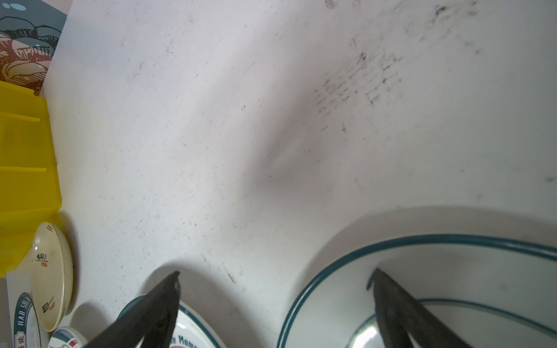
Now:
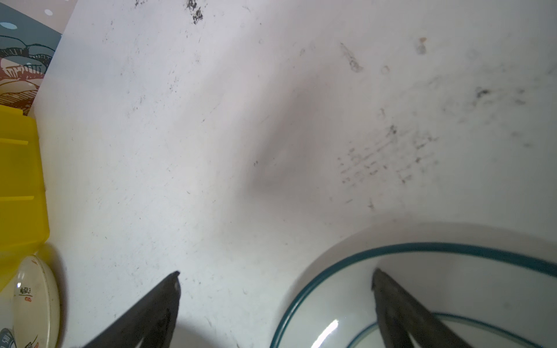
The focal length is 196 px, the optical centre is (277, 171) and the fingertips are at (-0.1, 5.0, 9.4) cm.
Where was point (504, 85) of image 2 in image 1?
[459, 0]
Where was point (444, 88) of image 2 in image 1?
[407, 11]
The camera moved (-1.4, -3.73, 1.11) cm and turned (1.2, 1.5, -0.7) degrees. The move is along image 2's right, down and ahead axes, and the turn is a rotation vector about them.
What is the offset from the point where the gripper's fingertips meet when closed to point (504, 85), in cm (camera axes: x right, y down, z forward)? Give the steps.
In image 1: (459, 0)
Lens distortion: small
Without the rotation = (459, 0) rotated by (-1.2, -1.5, 0.7) degrees = (449, 13)
Shift in y = 13 − 85 = -72 px
Pixels from centre = 13 − 171 = -158 px
Depth = (focal length × move down − pixels from centre × move ahead) / shift = (196 × (-3.73) − (-158) × 1.11) / (-72) = (-731.08 − (-175.38)) / (-72) = -555.7 / (-72) = 7.7 cm
Right of the camera ≈ 9.0 cm
Down from the camera ≈ -3.2 cm
From the fingertips = (right, down, depth) − fingertips = (9.0, -3.2, 7.7) − (-0.1, 5.0, 9.4) = (9.1, -8.2, -1.7) cm
Would closing now pinch that exact spot? no
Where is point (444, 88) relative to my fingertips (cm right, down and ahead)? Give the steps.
In image 1: (407, 11)
Lens distortion: small
Without the rotation = (407, 11) rotated by (-1.2, -1.5, 0.7) degrees = (400, 22)
Shift in y = 22 − 88 = -66 px
Pixels from centre = 22 − 171 = -149 px
Depth = (focal length × move down − pixels from centre × move ahead) / shift = (196 × (-3.73) − (-149) × 1.11) / (-66) = (-731.08 − (-165.39)) / (-66) = -565.69 / (-66) = 8.6 cm
Right of the camera ≈ 7.4 cm
Down from the camera ≈ -3.4 cm
From the fingertips = (right, down, depth) − fingertips = (7.4, -3.4, 8.6) − (-0.1, 5.0, 9.4) = (7.5, -8.4, -0.8) cm
Would closing now pinch that exact spot? no
